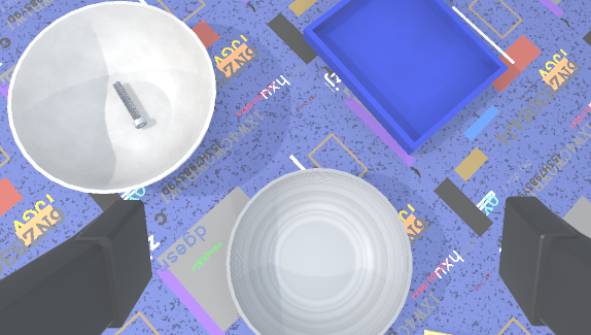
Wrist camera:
Q: distance from camera to the point at (435, 11)? Round it.
A: 0.51 meters.
Q: distance from camera to the point at (198, 26)? Round it.
A: 0.50 meters.
Q: distance from camera to the bolt at pixel (130, 106)? Round it.
A: 0.47 meters.
Q: distance from camera to the tray at pixel (404, 54)? Round it.
A: 0.50 meters.
Q: distance from camera to the bowl at pixel (319, 264)? Round it.
A: 0.46 meters.
Q: distance from camera to the point at (48, 29)? Round it.
A: 0.43 meters.
Q: Along the viewing direction, how far away is the point at (368, 19)? Round it.
A: 0.51 meters.
